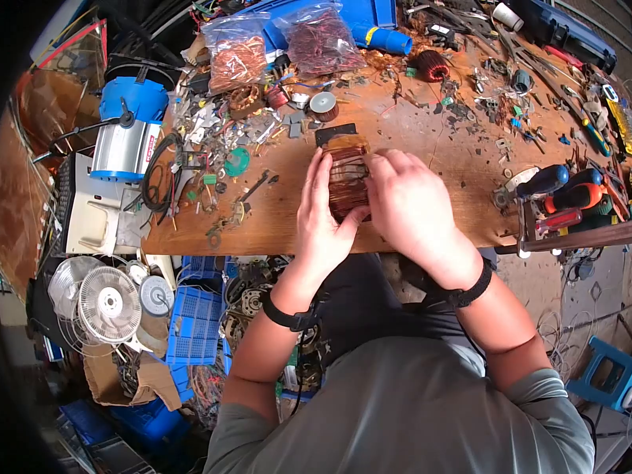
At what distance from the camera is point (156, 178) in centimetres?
61.6

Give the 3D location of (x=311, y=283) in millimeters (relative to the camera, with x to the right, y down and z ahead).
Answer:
(-6, 62, 321)

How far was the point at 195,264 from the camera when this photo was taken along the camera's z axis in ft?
3.53

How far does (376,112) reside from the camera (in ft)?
1.41

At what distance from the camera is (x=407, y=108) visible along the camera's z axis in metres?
0.41

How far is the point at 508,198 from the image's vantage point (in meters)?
0.34

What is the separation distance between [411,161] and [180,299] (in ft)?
3.64

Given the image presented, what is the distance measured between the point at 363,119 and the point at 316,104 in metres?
0.10

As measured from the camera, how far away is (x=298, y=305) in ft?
1.08

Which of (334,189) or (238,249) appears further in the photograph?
(238,249)

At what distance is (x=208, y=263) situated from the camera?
3.879 ft

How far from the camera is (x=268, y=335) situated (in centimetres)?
33.0

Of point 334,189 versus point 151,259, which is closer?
point 334,189

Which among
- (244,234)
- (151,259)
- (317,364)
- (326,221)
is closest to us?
(326,221)

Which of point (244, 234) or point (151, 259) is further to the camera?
point (151, 259)

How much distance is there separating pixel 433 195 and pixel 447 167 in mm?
226

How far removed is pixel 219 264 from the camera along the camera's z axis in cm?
122.9

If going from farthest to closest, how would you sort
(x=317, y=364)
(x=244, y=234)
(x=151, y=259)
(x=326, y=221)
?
(x=151, y=259), (x=317, y=364), (x=244, y=234), (x=326, y=221)

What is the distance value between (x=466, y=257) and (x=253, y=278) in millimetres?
726

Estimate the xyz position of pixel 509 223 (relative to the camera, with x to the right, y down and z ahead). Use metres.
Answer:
(0.348, -0.026, 0.336)

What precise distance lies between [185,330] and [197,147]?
0.86 meters

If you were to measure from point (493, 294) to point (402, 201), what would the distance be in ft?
0.52

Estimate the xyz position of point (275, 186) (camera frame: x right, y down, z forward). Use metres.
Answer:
(-0.084, -0.102, 0.487)
